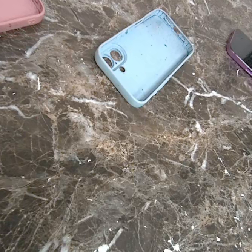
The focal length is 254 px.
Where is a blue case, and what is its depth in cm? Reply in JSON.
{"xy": [146, 54], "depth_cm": 30.6}
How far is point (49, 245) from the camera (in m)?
0.187
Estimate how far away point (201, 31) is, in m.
0.385
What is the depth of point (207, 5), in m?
0.422
